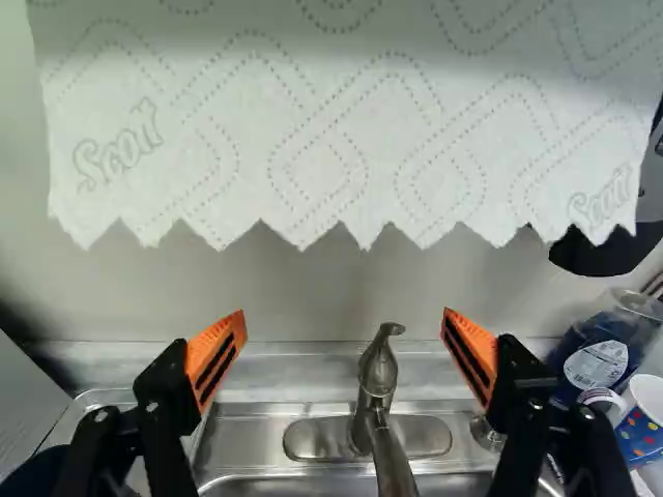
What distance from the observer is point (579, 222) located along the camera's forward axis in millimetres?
87

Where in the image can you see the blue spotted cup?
[644,429]

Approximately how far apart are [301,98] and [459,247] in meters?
0.305

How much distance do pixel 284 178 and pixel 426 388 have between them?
47.9 centimetres

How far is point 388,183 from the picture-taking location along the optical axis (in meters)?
0.080

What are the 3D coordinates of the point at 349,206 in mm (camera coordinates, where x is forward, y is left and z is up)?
(80, -3, 16)

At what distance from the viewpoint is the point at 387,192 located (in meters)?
0.080

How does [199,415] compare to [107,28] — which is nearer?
[107,28]

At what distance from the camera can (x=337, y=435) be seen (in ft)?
1.235

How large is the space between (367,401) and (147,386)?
258mm

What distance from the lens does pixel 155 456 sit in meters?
0.085

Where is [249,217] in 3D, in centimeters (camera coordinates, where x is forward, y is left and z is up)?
(7.8, 2.9, 1.2)

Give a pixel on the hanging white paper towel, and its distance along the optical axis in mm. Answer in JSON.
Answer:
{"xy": [343, 134], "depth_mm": 76}

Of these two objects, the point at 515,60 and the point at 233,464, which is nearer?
the point at 515,60

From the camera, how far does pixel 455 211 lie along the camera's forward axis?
0.083 m

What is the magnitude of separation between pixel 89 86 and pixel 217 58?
0.040 meters

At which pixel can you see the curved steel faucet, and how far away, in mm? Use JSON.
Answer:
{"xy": [377, 383], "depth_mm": 284}

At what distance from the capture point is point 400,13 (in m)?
0.068

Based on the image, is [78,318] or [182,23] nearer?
[182,23]

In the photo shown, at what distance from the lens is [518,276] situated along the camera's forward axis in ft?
1.166
